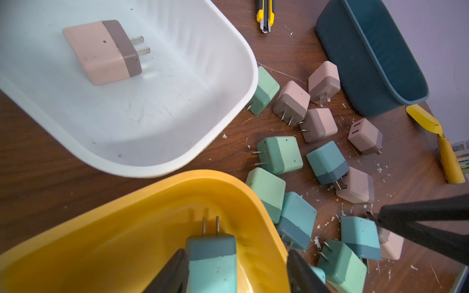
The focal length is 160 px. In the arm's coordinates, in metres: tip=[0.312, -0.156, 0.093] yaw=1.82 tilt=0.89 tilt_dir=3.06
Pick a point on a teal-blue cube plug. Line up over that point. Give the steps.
Teal-blue cube plug: pixel (212, 264)
Spot straight below the gripper: (214, 244)
Offset right in the image ≈ -0.002 m
Offset up in the image ≈ -0.012 m
Image right, in the arm's axes = (cos(yaw), sin(yaw)) = (cos(1.82), sin(1.82)) = (-0.247, 0.969)
Image up, in the arm's axes = (-sin(yaw), cos(yaw)) = (-0.969, -0.247)
Move = offset right × image right + offset up × image up = -0.002 × (-0.247, 0.969) + (-0.012) × (-0.969, -0.247) = (0.012, 0.001) m
New position = tip + move = (0.312, -0.156) + (0.012, 0.001) = (0.324, -0.155) m
Length of the move = √(0.012² + 0.001²) = 0.012 m
Lined up before the move (within 0.02 m)? 0.012 < 0.02, so yes
